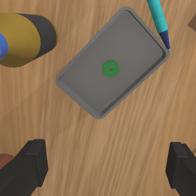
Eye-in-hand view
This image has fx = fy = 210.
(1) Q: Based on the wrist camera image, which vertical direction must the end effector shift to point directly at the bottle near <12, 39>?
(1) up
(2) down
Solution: 1
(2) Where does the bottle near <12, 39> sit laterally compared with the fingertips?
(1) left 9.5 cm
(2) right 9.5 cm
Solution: 1
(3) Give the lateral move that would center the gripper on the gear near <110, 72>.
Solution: right 0.1 cm
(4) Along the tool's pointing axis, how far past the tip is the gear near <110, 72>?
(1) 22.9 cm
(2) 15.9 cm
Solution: 1
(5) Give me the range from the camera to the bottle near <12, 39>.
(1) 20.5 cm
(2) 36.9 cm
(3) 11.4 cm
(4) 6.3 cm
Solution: 1
